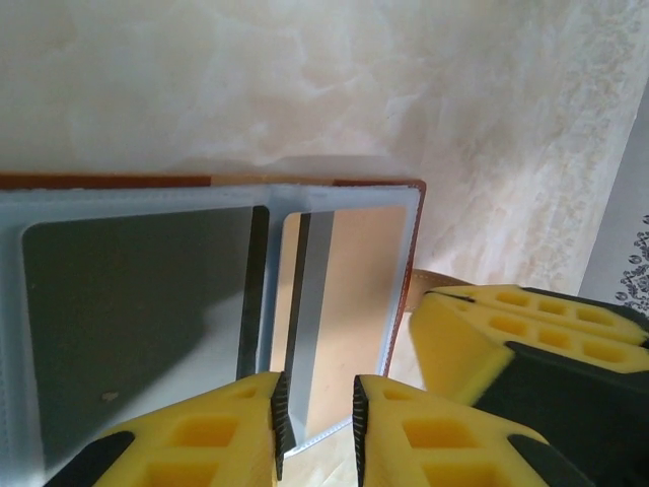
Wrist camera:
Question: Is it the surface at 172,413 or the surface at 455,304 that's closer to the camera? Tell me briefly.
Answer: The surface at 172,413.

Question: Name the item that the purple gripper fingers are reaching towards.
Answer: The fingers are yellow and black, not purple; they're reaching towards a card holder.

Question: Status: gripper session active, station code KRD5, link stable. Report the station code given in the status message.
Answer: The station code is KRD5.

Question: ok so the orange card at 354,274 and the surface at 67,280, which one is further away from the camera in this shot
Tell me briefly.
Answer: It's the orange card at 354,274.

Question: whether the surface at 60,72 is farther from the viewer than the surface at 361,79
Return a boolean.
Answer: false

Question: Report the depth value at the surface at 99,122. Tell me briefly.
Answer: It's about 0.078 metres away.

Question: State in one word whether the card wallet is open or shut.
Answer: Open

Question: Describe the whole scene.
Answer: An open card holder with a brown edge and clear plastic sleeves lies on a pale, marbled surface, with a dark grey card on the left and a peach-coloured card with dark and grey stripes on the right. Yellow and black gripper fingers reach in from the bottom, and another yellow and black object is at the right. Light and shadow fall across the cards, and a grey area with a dark floral pattern is visible at the far right.

